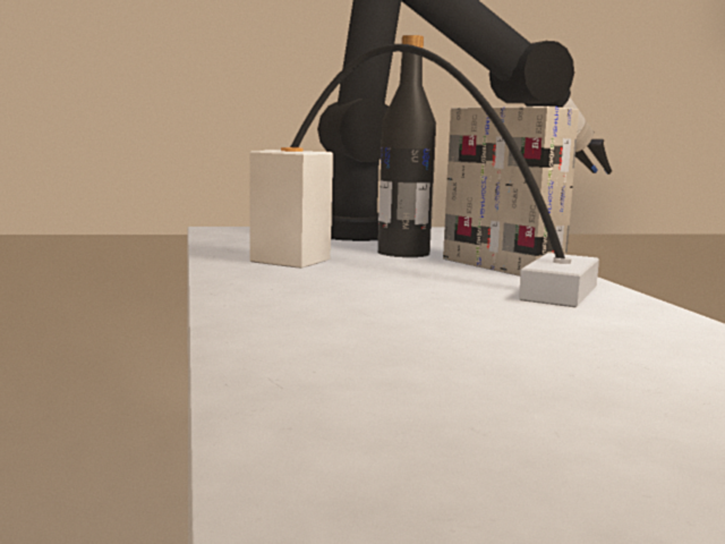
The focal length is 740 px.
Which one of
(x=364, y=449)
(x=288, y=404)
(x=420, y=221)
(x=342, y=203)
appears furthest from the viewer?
(x=342, y=203)

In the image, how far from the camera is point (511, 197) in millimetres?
922

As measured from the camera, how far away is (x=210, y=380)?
51.0 centimetres

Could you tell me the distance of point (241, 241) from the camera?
1.130m

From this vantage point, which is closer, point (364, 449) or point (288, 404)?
point (364, 449)

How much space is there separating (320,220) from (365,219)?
0.224 m

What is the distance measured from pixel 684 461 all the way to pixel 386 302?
0.395 m

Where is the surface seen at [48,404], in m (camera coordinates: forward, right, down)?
(2.119, -0.898, 0.377)

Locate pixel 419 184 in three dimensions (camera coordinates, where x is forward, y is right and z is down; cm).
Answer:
(101.9, 7.9, -12.1)

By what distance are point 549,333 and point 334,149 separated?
627mm

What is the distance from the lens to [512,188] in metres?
0.919

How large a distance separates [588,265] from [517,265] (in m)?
0.128

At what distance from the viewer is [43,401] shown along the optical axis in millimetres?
2135

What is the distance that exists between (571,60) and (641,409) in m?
0.877

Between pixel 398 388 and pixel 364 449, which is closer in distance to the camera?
pixel 364 449

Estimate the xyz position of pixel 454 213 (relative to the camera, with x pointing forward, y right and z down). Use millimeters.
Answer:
(1004, 125, -79)

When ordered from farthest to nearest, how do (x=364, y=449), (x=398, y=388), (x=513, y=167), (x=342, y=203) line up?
(x=342, y=203) > (x=513, y=167) > (x=398, y=388) > (x=364, y=449)

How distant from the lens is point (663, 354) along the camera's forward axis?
607mm

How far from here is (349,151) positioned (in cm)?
114.8

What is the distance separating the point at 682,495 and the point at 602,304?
435mm

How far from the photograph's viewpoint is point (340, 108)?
1168 millimetres

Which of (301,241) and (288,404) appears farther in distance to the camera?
(301,241)

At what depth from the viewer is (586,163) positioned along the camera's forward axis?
140.2cm
